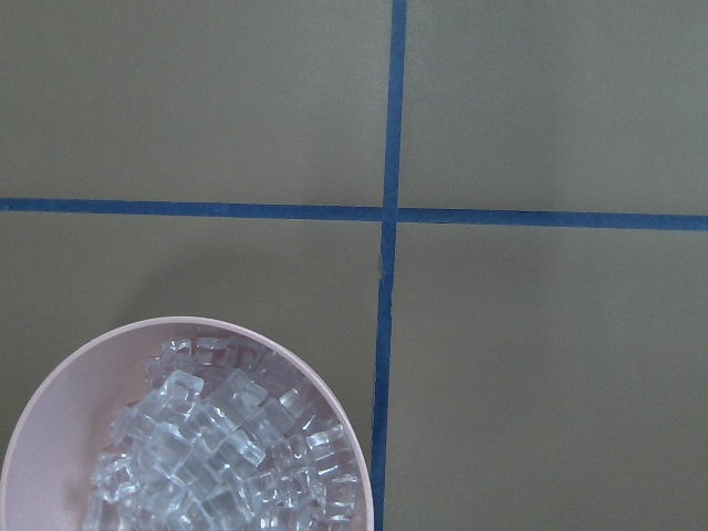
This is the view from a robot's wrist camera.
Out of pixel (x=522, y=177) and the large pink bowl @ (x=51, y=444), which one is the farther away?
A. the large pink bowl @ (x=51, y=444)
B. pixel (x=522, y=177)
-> B
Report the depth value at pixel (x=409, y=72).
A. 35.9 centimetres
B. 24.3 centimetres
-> A
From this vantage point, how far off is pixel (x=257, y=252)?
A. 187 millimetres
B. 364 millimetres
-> B
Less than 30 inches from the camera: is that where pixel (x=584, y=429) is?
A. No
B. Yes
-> B
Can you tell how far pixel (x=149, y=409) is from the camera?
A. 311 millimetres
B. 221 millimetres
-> A
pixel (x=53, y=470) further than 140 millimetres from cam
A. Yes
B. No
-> A
